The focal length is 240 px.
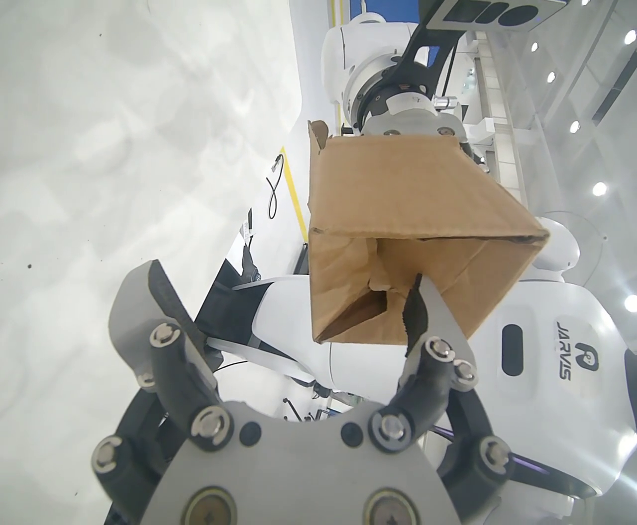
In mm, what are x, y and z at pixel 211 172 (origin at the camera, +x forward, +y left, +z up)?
(336, 133, 135)

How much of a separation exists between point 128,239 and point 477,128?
6.398 m

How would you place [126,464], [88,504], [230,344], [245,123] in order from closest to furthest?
1. [126,464]
2. [88,504]
3. [245,123]
4. [230,344]

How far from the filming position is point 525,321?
0.998ft

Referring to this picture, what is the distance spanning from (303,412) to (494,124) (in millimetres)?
6455

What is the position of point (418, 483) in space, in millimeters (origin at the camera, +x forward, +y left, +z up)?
(47, -24, -46)

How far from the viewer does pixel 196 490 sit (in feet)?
0.154

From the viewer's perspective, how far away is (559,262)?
0.392 metres

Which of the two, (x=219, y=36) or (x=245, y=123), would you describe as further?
(x=245, y=123)

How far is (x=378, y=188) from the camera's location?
0.343 ft

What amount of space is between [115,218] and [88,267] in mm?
51

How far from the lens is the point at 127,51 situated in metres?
0.193

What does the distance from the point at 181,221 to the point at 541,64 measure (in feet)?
23.067

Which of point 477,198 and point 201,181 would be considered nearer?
point 477,198

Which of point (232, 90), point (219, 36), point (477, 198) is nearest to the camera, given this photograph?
point (477, 198)

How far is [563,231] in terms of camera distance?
39.7 cm

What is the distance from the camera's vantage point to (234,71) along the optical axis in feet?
1.083

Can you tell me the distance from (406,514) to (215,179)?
383 millimetres

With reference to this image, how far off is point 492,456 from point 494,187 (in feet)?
0.327

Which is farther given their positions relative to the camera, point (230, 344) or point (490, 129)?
point (490, 129)

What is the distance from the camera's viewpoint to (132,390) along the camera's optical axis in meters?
0.275

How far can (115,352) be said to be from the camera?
245 millimetres

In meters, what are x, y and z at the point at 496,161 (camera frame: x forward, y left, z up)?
(4.519, -3.811, 2.099)
